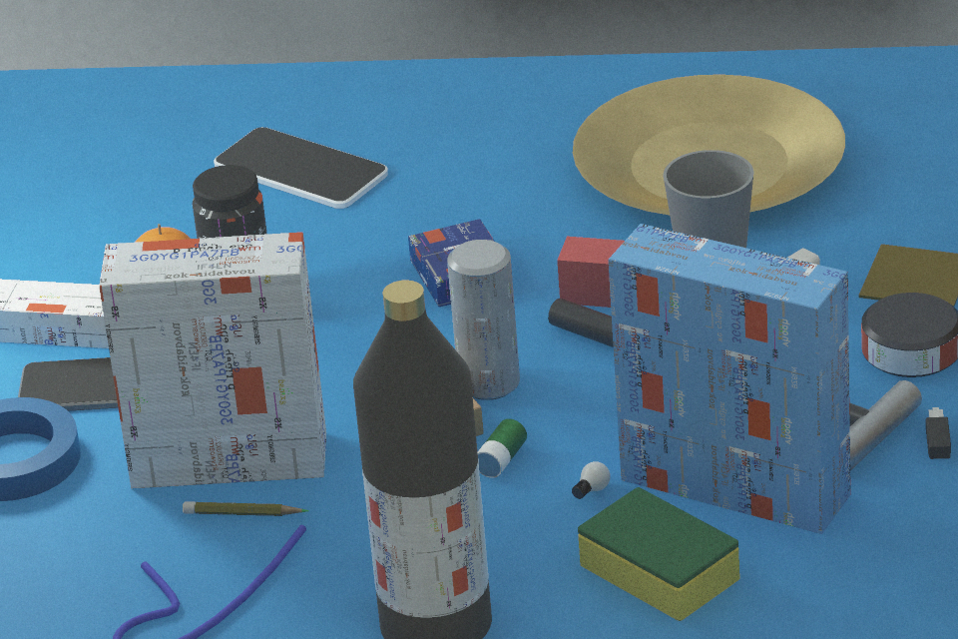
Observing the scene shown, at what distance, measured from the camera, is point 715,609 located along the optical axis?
2.696 metres

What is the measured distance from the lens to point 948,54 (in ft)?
11.078

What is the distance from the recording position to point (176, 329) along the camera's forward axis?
9.155 ft

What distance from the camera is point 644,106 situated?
130.07 inches

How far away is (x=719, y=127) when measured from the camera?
328.6cm

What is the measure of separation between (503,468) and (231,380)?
23.6 centimetres

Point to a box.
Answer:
(215, 359)

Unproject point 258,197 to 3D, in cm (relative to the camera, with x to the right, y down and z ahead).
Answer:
(-19.2, -10.7, 302.7)

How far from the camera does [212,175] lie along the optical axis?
3029 mm

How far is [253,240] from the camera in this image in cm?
280.6

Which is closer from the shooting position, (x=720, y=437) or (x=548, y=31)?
(x=720, y=437)

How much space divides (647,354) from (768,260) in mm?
130

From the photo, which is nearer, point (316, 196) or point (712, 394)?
point (712, 394)

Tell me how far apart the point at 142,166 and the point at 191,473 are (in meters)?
0.523

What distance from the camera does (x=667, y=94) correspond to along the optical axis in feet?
10.876

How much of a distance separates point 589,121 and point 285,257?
0.572m

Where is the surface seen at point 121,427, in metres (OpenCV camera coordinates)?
(-0.305, 0.092, 2.955)
